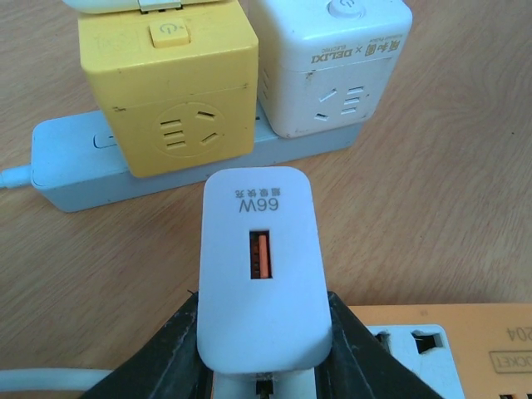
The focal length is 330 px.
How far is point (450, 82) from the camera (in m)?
0.242
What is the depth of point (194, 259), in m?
0.159
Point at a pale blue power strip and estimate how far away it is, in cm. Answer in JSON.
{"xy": [80, 170], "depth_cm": 15.1}
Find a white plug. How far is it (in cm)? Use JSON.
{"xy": [264, 313], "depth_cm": 7.0}
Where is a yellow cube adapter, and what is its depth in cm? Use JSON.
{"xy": [172, 74], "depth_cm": 10.9}
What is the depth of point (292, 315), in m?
0.070
